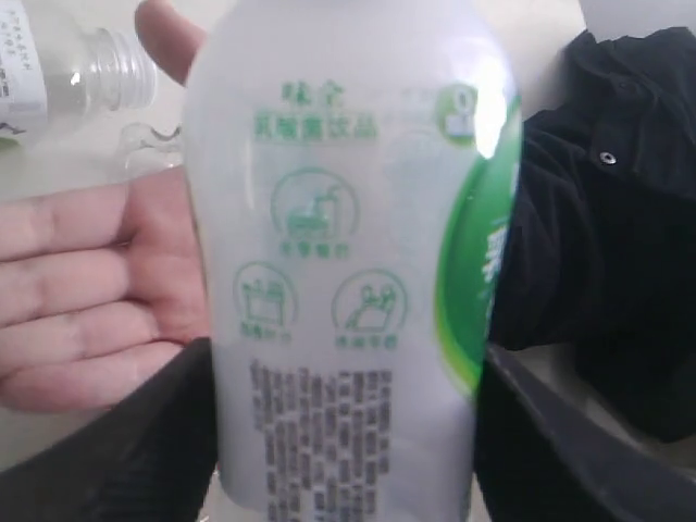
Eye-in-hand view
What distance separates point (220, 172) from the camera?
0.080 meters.

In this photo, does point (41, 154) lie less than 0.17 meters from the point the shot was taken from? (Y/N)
N.

